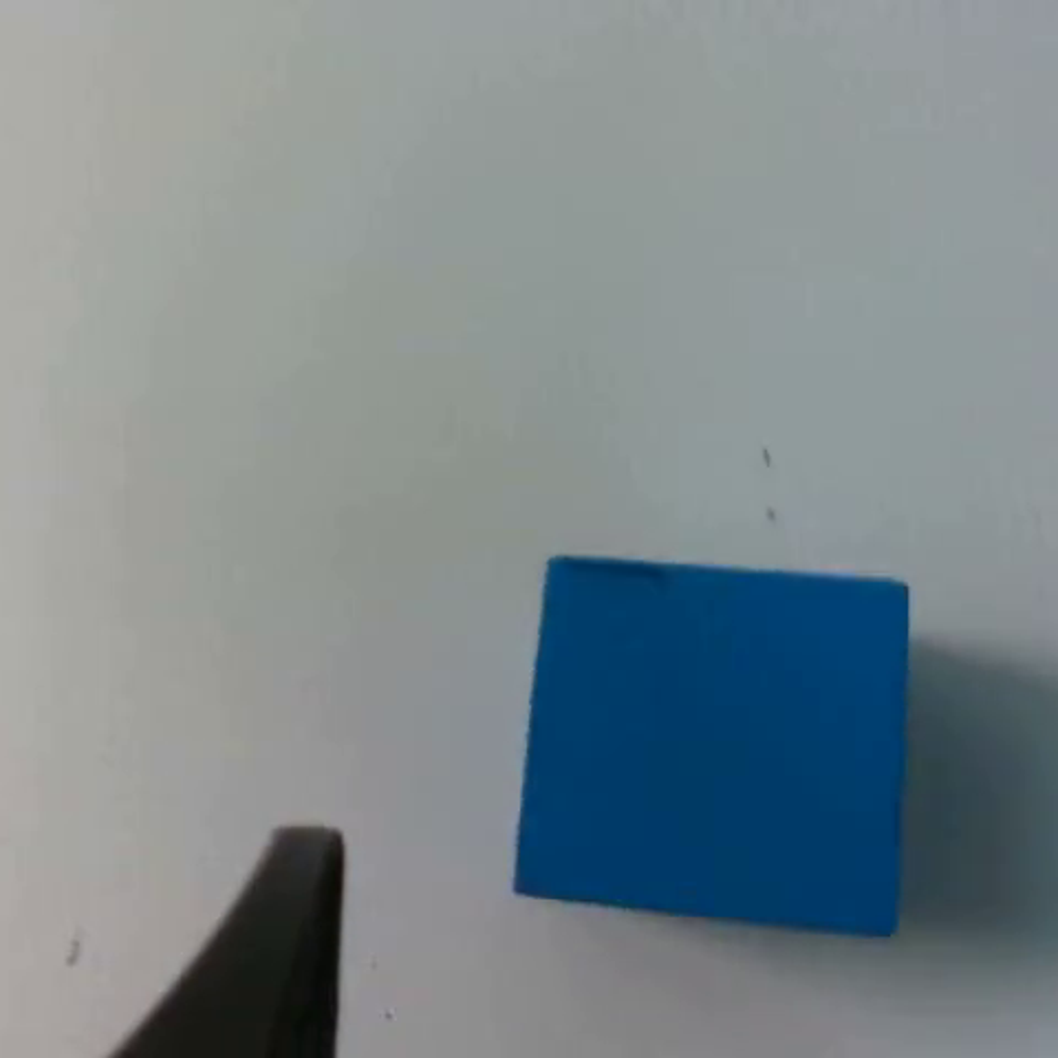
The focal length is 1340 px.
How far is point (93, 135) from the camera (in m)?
0.27
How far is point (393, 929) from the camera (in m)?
0.23
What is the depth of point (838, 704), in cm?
17.4
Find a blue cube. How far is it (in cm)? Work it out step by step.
Location: (717, 761)
Edge pixels: (529, 728), (903, 759)
Apparent size = sqrt((903 - 529)**2 + (759 - 728)**2) = 375 px
True size ~ 4.7 cm
Depth = focal length * true size / apparent size = 1340 * 4.7 / 375 = 16.8 cm
